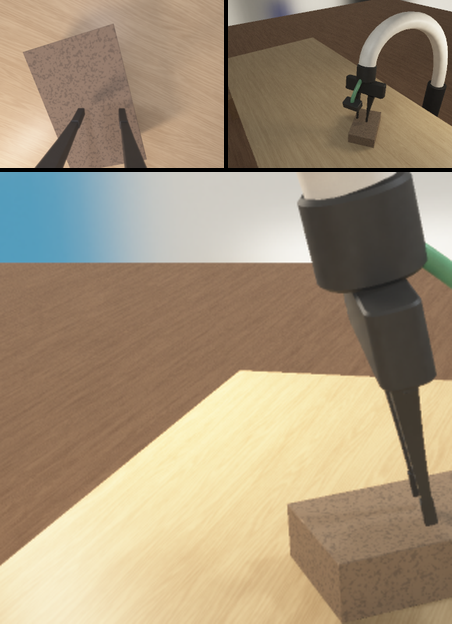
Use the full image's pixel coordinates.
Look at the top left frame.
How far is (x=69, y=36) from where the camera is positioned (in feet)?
0.445

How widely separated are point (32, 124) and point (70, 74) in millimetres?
136

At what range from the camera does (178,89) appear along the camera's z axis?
0.142m

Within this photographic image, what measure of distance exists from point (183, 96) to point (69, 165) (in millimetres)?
182

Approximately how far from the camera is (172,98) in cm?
14.5

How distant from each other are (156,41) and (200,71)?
3.00 inches

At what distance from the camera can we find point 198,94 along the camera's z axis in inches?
5.61

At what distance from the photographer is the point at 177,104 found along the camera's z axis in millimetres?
147

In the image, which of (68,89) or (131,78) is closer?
(68,89)

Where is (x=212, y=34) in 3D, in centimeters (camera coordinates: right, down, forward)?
(13.3, -6.5, 12.7)

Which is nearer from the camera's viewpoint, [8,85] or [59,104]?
[59,104]

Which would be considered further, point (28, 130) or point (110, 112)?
point (28, 130)

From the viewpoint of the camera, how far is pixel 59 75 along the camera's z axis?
102 millimetres

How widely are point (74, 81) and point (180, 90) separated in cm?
14.6

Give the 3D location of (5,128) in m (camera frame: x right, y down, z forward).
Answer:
(-0.184, 0.078, 0.168)

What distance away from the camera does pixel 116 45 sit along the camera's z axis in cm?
9.4

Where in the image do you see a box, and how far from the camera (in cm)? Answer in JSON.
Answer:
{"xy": [89, 87], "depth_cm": 10.3}

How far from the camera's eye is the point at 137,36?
13.2 cm
